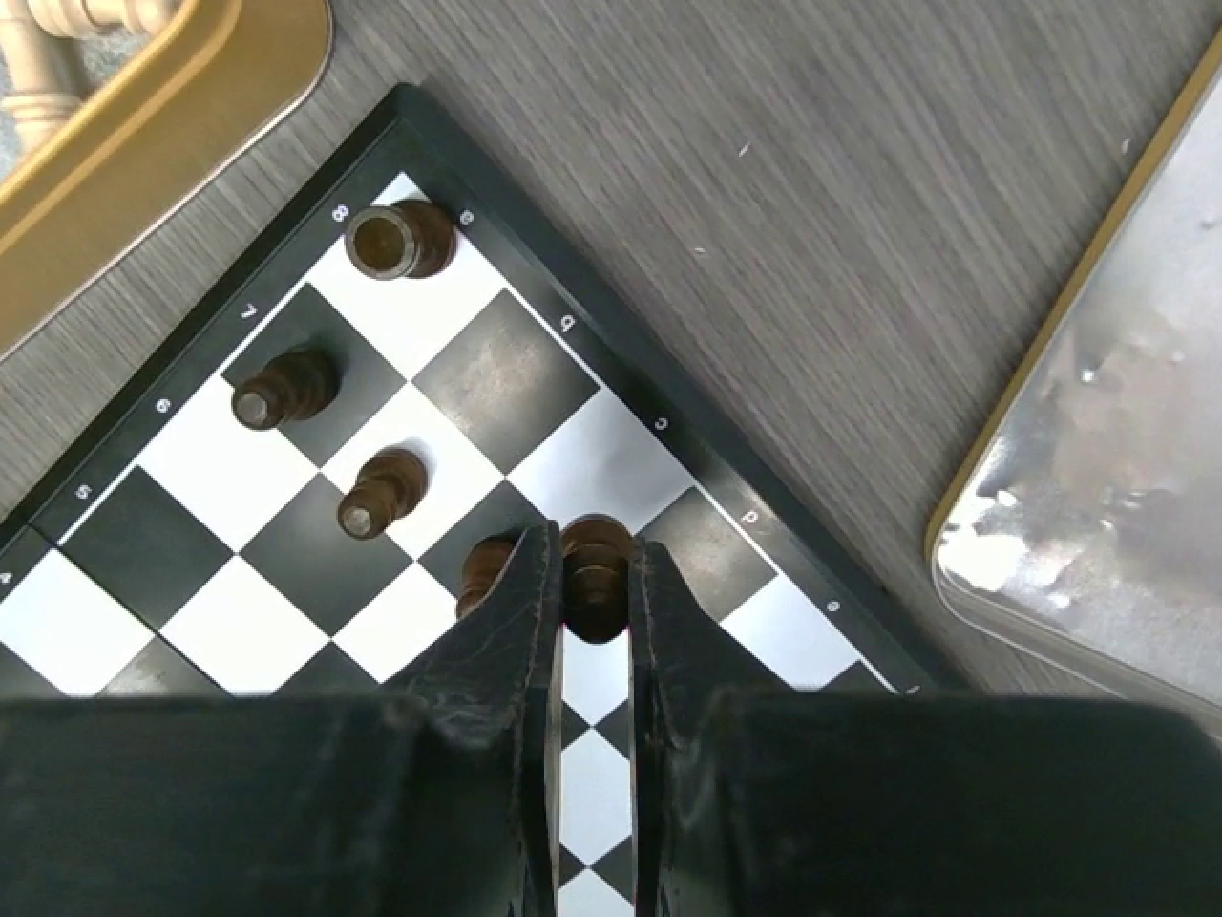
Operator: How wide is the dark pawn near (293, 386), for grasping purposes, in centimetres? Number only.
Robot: 1.4
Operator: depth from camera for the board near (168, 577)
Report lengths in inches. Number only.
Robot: 8.1
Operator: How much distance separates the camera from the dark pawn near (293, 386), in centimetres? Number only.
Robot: 17.6
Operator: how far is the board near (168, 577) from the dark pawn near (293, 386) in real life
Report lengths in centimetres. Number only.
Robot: 7.0
